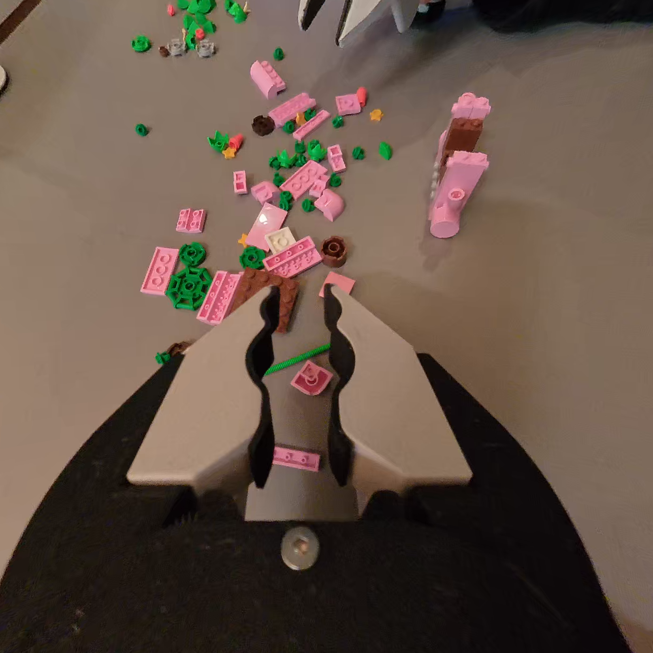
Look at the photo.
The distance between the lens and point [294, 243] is 196 mm.
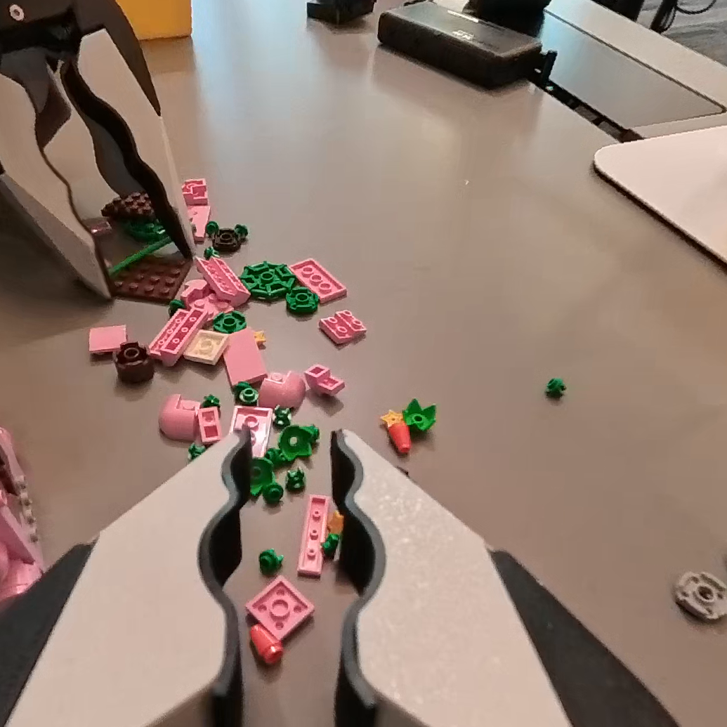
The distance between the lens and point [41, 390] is 230 mm.
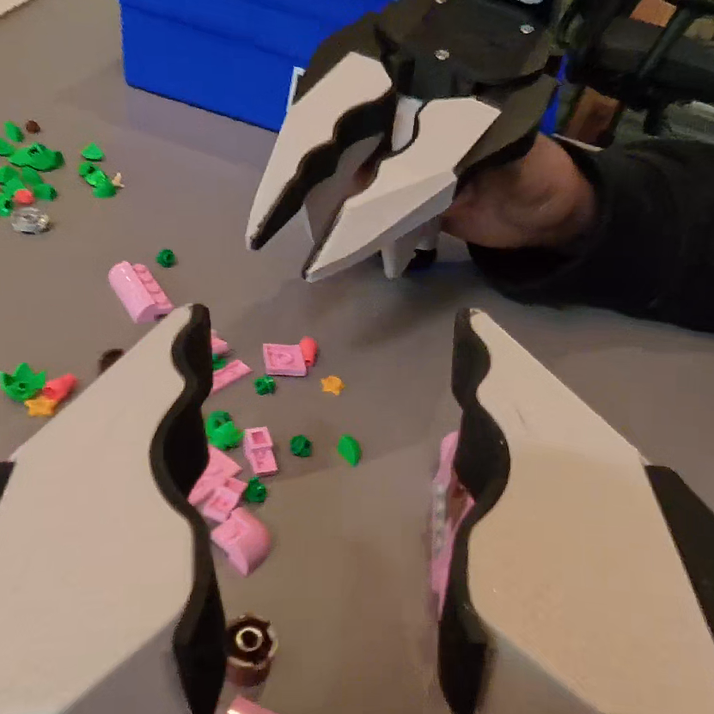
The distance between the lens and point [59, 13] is 553 mm.
